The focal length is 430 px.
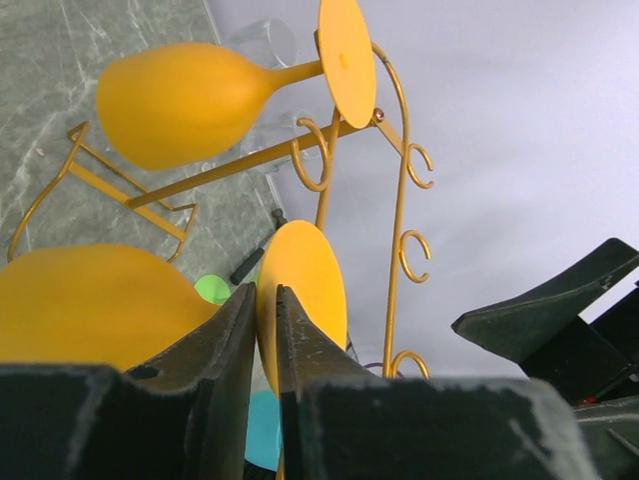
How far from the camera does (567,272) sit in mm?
281

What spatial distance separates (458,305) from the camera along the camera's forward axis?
0.730 metres

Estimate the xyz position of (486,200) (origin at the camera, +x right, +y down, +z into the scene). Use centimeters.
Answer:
(23.9, -5.7, 64.1)

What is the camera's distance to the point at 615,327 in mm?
278

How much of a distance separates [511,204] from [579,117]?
13.5cm

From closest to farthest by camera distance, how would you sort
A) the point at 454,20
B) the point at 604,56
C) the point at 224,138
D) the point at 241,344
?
the point at 241,344 < the point at 224,138 < the point at 604,56 < the point at 454,20

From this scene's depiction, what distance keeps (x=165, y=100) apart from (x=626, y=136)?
1.780ft

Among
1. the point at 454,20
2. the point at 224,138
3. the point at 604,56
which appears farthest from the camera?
the point at 454,20

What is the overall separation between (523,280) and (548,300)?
436mm

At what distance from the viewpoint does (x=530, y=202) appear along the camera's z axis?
0.617 metres

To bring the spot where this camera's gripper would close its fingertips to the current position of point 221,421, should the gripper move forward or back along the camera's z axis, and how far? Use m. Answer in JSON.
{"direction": "back", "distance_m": 0.082}

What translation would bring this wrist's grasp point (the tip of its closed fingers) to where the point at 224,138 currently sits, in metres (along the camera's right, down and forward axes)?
(-0.044, -0.084, 0.129)

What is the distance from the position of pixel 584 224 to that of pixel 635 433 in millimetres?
457

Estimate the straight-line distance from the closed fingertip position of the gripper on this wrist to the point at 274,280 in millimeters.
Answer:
6

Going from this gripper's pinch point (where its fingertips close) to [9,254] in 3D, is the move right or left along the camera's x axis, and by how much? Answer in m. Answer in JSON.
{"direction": "left", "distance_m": 0.263}

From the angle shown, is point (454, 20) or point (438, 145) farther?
point (438, 145)

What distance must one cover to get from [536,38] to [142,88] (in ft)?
1.599

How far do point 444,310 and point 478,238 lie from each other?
0.146 metres

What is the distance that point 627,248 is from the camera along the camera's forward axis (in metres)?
0.277

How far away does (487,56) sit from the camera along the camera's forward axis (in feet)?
1.865

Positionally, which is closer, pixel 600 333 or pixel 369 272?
pixel 600 333

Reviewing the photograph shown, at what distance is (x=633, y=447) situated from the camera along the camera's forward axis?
0.210 metres

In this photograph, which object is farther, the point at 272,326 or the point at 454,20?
the point at 454,20

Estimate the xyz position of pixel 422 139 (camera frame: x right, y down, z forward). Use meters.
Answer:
(0.149, -0.146, 0.645)

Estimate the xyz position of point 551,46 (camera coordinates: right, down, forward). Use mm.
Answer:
(276, -231, 537)

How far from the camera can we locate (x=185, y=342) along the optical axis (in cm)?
9.0

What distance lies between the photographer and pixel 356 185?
0.721 metres
